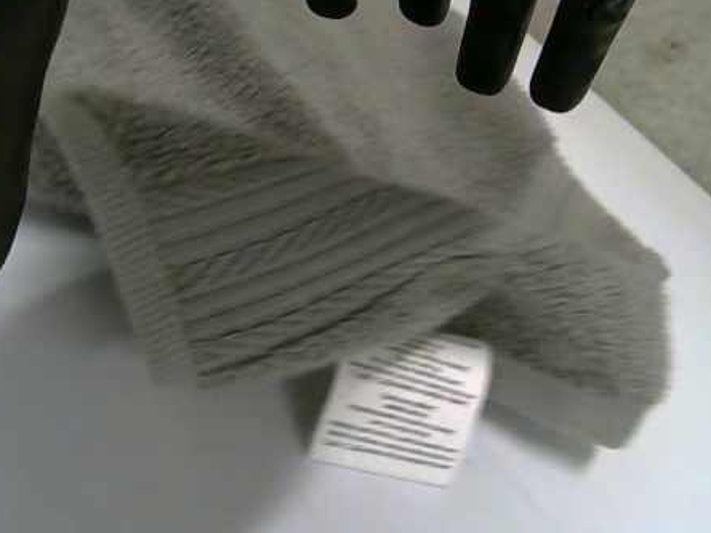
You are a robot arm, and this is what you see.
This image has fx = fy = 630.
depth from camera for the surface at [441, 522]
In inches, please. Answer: About 7 in
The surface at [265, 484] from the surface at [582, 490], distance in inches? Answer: About 4 in
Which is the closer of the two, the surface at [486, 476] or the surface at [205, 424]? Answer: The surface at [205, 424]
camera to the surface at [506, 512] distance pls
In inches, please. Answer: About 7 in
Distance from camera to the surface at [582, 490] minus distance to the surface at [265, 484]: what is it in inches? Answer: About 2 in
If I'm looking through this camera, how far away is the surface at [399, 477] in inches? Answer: About 7 in
